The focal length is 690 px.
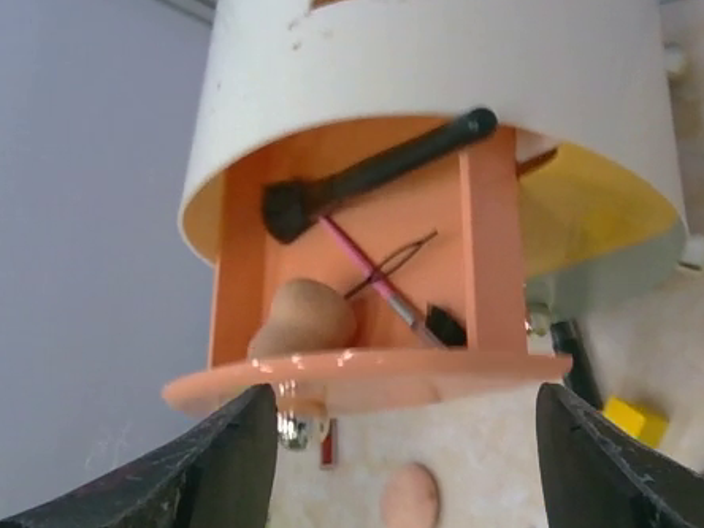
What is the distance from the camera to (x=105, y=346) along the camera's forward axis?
0.751 meters

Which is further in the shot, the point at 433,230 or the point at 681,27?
the point at 681,27

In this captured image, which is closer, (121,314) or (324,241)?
(324,241)

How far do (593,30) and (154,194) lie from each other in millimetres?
583

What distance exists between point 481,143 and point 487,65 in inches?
1.09

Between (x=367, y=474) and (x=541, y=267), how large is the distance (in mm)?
296

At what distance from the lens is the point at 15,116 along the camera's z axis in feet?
2.260

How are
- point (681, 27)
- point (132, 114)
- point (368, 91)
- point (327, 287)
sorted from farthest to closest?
point (132, 114) > point (681, 27) > point (327, 287) > point (368, 91)

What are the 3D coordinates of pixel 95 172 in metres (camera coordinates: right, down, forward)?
(-0.257, -0.092, 0.731)

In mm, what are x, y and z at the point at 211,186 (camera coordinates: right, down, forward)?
(-61, -34, 313)

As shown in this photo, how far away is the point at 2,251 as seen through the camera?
693 millimetres

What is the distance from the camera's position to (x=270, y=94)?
26.6 cm

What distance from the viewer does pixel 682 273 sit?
373mm

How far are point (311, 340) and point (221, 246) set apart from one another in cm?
11.4

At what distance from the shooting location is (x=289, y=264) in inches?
14.46

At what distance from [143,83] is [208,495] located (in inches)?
28.06

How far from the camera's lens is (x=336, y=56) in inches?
9.90

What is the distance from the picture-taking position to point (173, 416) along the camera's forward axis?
79.8 centimetres

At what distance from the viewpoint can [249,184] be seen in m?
0.382

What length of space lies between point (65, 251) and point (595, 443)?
702 mm

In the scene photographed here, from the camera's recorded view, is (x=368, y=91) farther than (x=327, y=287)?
No

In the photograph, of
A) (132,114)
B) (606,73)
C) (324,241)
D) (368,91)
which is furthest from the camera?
(132,114)

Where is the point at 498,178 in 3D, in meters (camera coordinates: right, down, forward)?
(0.052, -0.030, 0.240)
